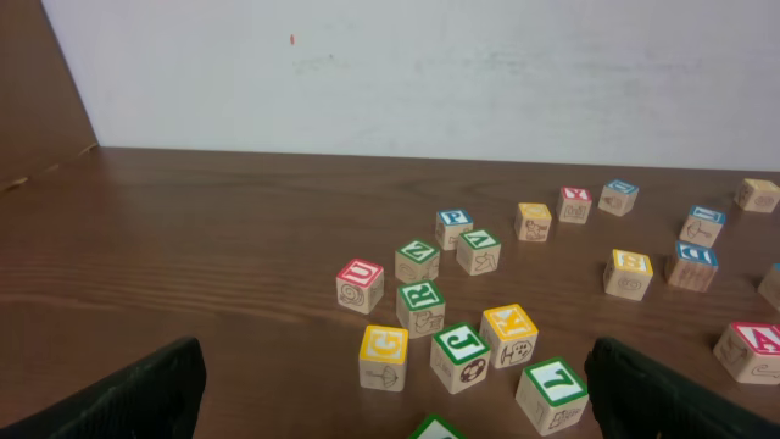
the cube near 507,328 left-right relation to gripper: Right.
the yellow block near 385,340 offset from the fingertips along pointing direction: 13 centimetres.
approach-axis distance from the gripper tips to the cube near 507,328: 15 centimetres.
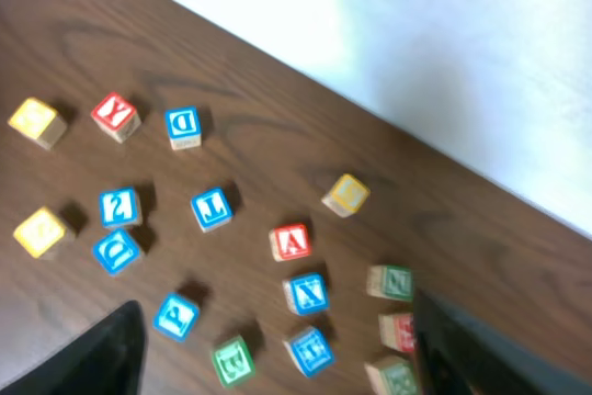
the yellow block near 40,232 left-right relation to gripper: Left.
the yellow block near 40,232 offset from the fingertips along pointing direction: 19 centimetres.
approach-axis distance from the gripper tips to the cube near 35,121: 25 centimetres.
